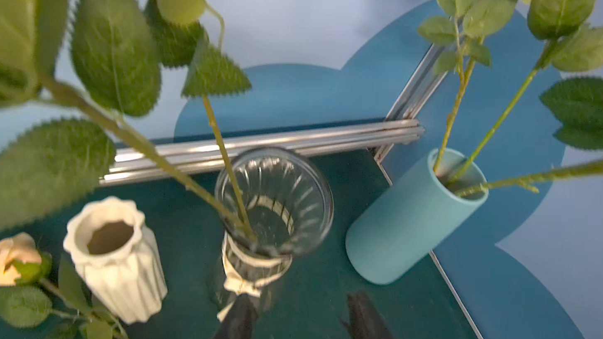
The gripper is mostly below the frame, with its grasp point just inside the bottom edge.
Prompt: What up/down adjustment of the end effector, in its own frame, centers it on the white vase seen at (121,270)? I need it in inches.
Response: down: 3.5

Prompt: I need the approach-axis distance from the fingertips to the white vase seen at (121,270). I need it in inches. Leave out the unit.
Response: 3.9

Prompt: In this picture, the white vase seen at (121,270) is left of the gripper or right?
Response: left

